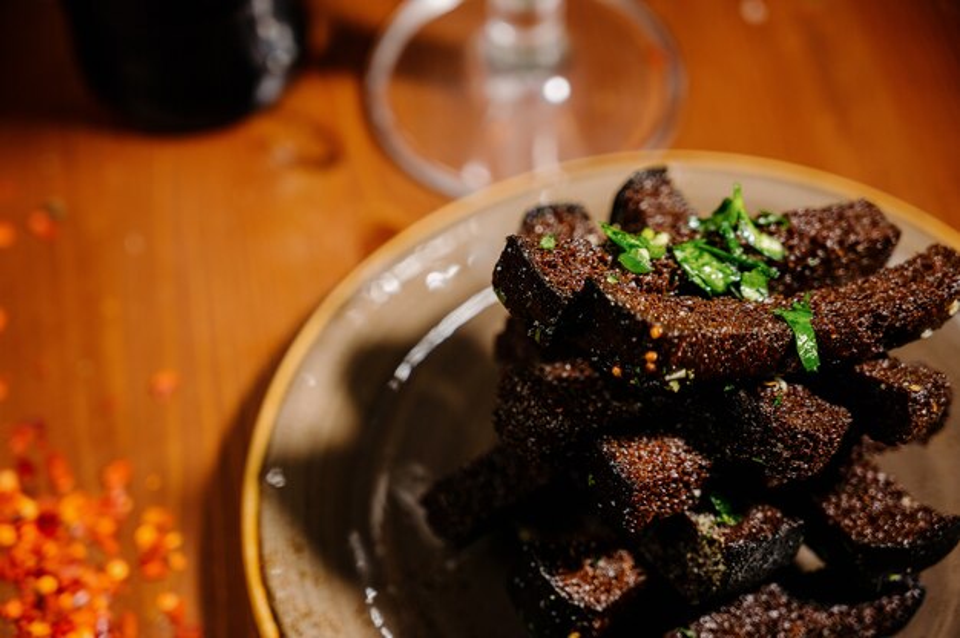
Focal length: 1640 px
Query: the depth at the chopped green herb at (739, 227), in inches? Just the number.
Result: 12.5
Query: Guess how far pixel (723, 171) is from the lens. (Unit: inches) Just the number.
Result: 14.6
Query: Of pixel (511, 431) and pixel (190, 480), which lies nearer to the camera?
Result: pixel (511, 431)
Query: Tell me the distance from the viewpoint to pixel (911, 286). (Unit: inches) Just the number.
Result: 12.1
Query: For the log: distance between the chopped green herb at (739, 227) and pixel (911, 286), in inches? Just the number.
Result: 1.3
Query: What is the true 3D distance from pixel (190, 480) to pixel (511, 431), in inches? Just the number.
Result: 3.7
